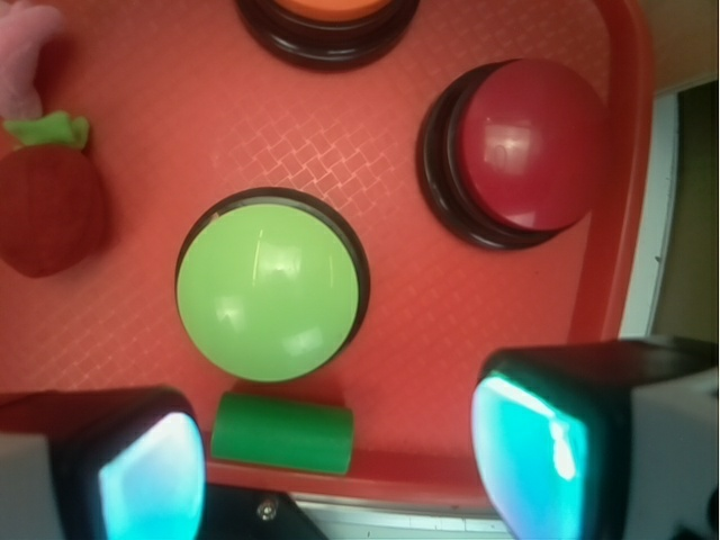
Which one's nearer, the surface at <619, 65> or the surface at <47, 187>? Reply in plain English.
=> Measured from the camera, the closer of the surface at <619, 65> and the surface at <47, 187> is the surface at <47, 187>.
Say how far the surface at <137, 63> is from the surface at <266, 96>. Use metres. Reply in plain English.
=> Measured point to point, the surface at <137, 63> and the surface at <266, 96> are 0.061 meters apart.
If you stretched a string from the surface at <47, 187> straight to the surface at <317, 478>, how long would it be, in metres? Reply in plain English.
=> The distance of the surface at <47, 187> from the surface at <317, 478> is about 0.174 meters.
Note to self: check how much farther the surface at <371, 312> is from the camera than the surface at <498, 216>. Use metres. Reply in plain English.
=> Behind the surface at <498, 216>, at a greater camera distance, sits the surface at <371, 312>, by 0.033 meters.
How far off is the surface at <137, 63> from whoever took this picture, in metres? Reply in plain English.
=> The camera depth at the surface at <137, 63> is 0.163 meters.
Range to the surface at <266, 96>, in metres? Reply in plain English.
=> Looking through the camera, the surface at <266, 96> is about 0.171 meters away.
